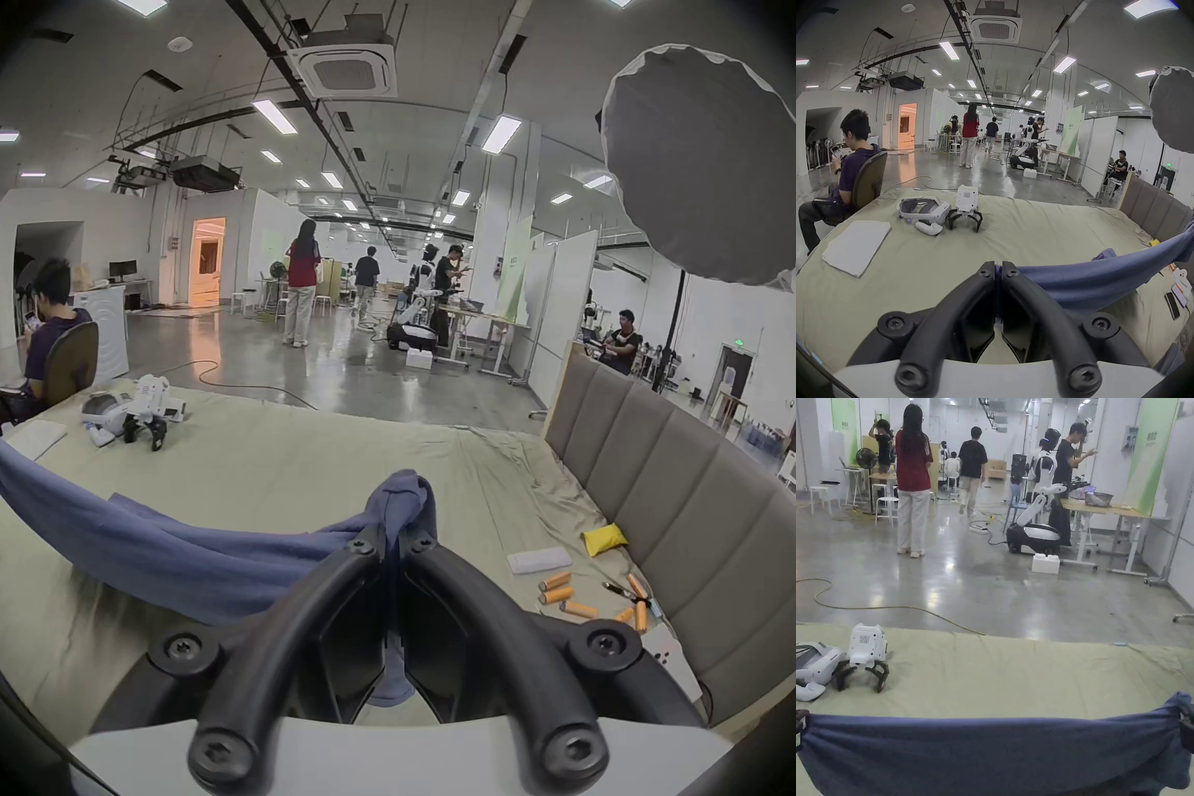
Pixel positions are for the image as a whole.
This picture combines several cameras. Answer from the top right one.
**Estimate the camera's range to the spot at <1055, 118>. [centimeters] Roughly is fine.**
About 490 cm.

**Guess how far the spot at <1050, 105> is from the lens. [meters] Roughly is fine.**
About 4.76 m.

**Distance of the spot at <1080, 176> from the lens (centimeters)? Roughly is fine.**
About 332 cm.

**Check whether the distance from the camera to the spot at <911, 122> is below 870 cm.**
Yes.

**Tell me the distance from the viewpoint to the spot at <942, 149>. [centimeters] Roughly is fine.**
About 583 cm.

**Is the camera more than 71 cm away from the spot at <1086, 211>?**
Yes.

